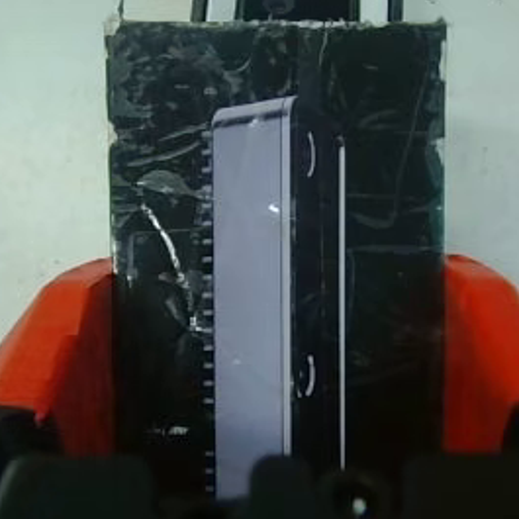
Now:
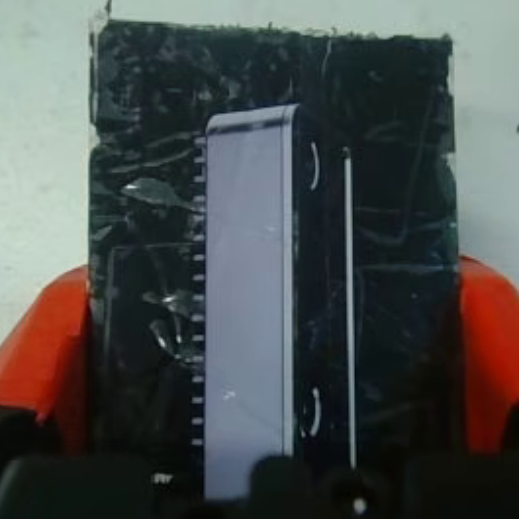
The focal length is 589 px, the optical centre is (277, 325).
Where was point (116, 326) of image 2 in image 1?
moved
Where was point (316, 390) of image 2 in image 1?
moved
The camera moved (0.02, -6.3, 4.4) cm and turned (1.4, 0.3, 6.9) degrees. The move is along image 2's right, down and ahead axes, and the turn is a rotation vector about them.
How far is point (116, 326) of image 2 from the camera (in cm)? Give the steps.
Match in image 1: it moved, so can't triangulate
Estimated depth ≈ 10.1 cm
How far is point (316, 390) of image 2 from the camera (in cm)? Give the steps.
Match in image 1: it moved, so can't triangulate
Estimated depth ≈ 9.8 cm
